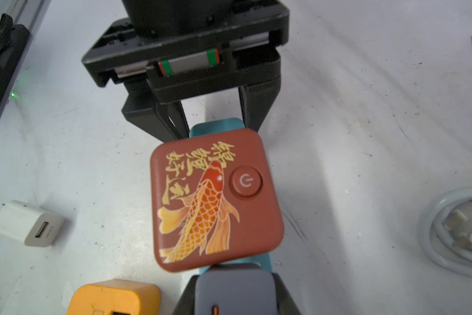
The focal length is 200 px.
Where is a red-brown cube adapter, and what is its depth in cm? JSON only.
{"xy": [218, 221], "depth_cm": 8.4}
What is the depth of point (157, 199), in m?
0.09
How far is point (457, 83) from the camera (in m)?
0.21
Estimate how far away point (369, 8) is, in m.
0.27
